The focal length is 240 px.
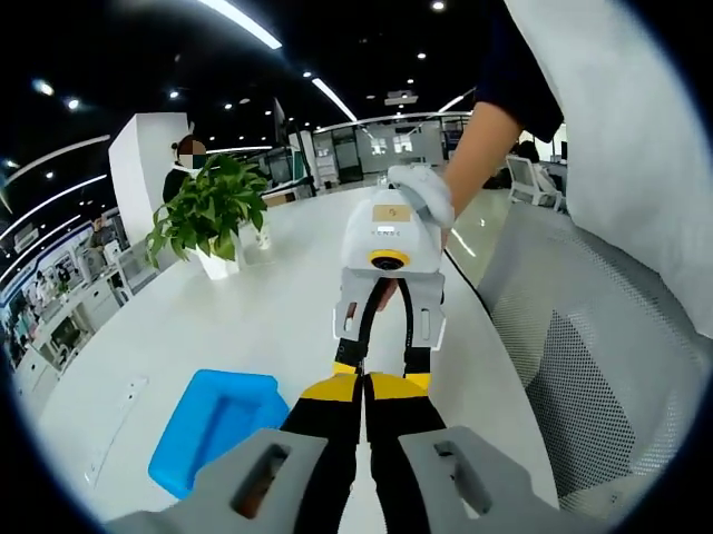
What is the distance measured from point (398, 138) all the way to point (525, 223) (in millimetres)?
5796

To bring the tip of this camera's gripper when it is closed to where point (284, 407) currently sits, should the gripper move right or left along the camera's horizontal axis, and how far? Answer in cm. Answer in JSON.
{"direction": "left", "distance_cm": 8.7}

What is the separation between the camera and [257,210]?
587mm

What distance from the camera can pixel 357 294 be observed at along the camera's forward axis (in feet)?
0.674

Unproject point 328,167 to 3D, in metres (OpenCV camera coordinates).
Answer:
(-0.795, -2.425, 5.301)

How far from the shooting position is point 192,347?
33.5 cm

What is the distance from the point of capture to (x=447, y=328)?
300mm

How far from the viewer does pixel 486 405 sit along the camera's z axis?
0.602 feet

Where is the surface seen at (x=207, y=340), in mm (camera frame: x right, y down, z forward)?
(-282, 135, 351)

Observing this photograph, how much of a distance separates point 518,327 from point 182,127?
4170 millimetres

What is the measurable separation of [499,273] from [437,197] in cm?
23.7

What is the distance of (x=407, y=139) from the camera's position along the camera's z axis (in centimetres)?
512.6

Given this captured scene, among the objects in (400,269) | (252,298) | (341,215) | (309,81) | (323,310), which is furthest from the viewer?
(309,81)

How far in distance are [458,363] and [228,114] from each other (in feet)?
16.362

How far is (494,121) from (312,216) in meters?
0.946

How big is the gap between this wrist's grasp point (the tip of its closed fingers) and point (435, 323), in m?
0.091

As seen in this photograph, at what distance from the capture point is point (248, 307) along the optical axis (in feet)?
1.427

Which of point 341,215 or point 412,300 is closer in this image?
point 412,300

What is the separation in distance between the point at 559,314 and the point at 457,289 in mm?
189

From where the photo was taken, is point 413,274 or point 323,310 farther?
point 323,310

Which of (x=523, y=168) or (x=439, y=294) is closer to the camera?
(x=439, y=294)

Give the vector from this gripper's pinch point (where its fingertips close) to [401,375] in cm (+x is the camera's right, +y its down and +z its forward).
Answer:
(4.3, 6.6, 13.3)

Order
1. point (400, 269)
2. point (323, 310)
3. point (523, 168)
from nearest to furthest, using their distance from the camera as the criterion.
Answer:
point (400, 269), point (323, 310), point (523, 168)

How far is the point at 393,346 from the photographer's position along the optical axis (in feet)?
0.958

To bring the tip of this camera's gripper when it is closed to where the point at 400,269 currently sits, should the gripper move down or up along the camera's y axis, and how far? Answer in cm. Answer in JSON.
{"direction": "up", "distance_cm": 5.7}

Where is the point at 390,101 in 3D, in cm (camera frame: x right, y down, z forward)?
(70.7, -398.0, 459.8)

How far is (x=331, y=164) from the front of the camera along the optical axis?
5.278 meters
